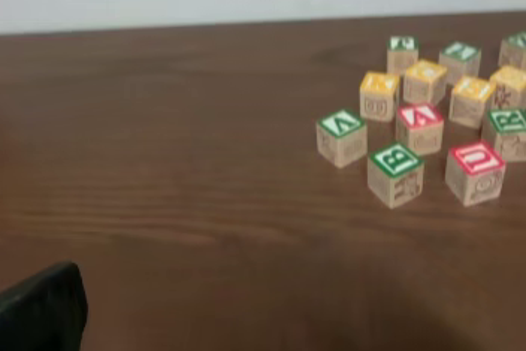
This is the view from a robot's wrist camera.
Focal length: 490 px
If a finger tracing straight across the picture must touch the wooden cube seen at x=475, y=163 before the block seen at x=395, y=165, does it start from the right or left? right
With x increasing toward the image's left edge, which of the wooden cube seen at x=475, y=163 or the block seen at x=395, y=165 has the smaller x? the wooden cube
